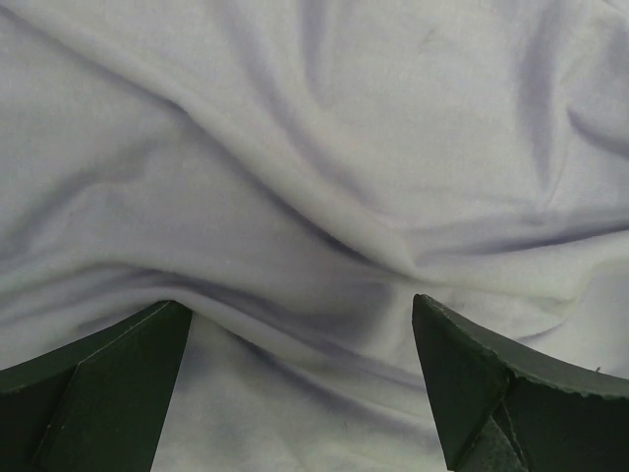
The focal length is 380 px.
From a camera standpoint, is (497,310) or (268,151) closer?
(268,151)

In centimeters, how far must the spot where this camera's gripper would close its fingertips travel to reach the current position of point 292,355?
3.3

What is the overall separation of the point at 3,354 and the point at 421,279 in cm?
17.0

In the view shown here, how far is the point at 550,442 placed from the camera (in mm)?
62

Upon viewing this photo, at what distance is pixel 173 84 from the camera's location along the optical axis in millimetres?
145

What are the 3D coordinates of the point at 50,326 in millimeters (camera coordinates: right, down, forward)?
(-102, 33, 143)

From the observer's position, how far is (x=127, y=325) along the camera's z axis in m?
0.107

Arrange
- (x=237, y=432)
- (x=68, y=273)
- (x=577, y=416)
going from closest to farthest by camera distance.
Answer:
(x=577, y=416)
(x=68, y=273)
(x=237, y=432)

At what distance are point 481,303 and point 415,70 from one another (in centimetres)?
11.5

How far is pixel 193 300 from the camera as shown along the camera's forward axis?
0.506 feet

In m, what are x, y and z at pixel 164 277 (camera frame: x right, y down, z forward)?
(-0.062, 0.015, 0.151)

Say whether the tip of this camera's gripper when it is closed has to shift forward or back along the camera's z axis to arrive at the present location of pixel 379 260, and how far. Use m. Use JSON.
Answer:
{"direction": "forward", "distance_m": 0.025}

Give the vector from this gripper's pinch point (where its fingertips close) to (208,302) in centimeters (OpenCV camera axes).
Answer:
(-3.8, 0.1, 0.8)

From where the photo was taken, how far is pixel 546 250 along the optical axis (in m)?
0.196

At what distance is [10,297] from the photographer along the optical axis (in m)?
0.139

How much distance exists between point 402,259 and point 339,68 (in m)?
0.088

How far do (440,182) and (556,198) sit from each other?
0.222ft

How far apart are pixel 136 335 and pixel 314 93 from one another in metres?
0.113

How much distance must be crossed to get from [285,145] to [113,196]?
0.069 metres

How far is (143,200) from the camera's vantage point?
5.78 inches

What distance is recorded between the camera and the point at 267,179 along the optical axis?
15.7cm

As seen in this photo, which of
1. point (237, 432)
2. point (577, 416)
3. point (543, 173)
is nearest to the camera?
point (577, 416)

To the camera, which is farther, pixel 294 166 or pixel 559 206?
pixel 559 206

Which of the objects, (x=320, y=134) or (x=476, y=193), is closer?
(x=320, y=134)

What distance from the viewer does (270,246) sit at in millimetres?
160

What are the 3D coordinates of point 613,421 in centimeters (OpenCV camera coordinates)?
(3.8, 2.4, 4.9)

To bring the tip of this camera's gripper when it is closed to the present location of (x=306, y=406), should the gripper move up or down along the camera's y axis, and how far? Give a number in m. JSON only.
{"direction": "down", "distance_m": 0.051}
